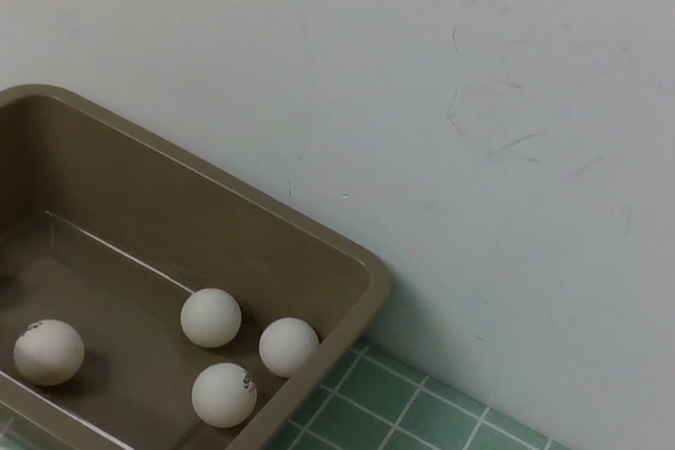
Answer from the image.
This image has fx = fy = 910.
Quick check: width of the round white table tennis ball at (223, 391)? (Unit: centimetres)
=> About 3.9 cm, judging by the image.
